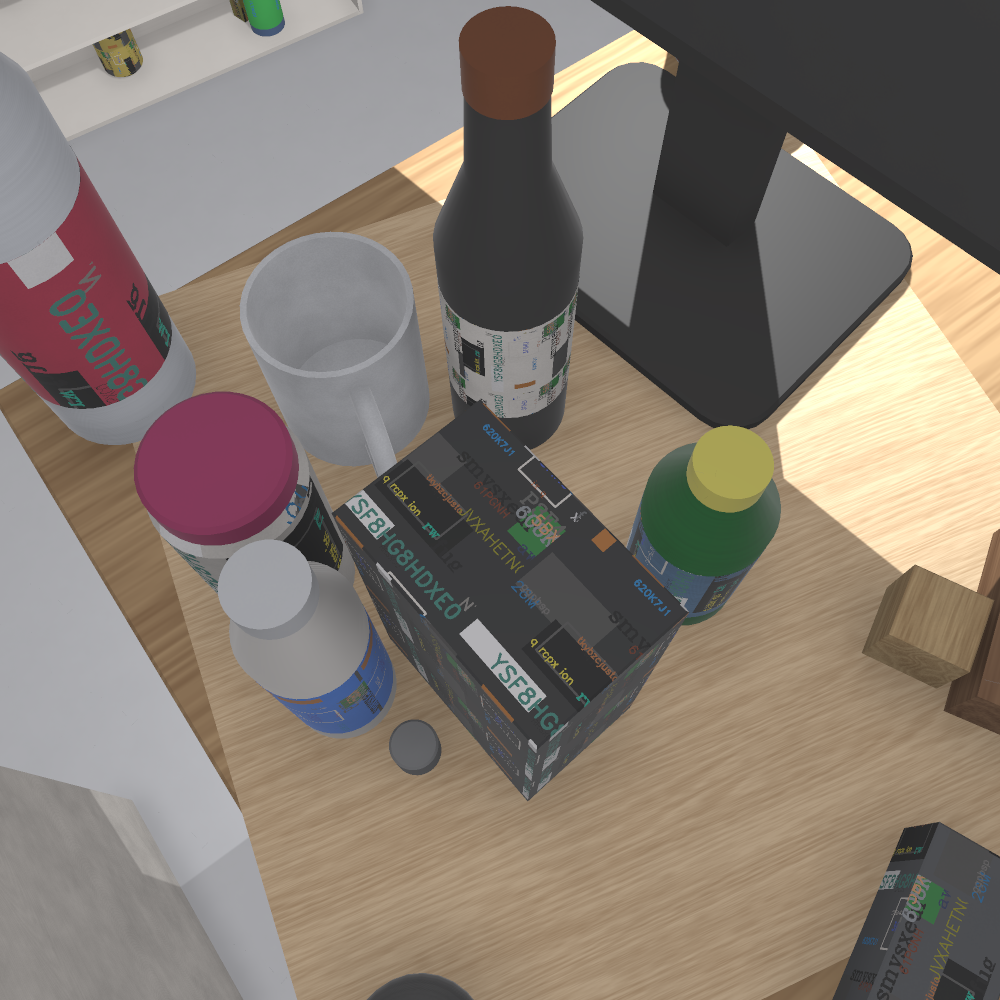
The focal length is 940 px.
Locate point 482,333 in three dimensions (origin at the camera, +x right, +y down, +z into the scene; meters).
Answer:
(-0.007, -0.069, 0.391)

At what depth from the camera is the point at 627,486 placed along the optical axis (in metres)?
0.484

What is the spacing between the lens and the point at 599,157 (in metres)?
0.556

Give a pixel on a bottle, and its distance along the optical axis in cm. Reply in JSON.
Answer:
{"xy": [508, 232], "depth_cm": 34.4}

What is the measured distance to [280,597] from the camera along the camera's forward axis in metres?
0.299

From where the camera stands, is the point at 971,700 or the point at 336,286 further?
the point at 336,286

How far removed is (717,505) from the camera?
35.2cm

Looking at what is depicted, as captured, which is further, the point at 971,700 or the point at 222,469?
the point at 971,700

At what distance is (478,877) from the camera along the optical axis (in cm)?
41.3

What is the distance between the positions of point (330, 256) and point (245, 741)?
23.1 cm

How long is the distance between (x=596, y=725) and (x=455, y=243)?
19.5cm

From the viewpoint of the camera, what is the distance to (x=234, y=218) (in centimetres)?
156.1

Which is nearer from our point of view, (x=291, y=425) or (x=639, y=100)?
(x=291, y=425)

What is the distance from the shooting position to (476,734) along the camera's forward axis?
1.350ft

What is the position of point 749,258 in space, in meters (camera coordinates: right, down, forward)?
(0.139, -0.135, 0.527)

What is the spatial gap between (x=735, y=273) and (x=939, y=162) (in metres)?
0.151

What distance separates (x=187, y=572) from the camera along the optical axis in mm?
469

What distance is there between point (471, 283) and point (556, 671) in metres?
0.159

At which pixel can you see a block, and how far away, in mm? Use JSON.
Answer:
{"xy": [928, 627], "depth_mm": 417}
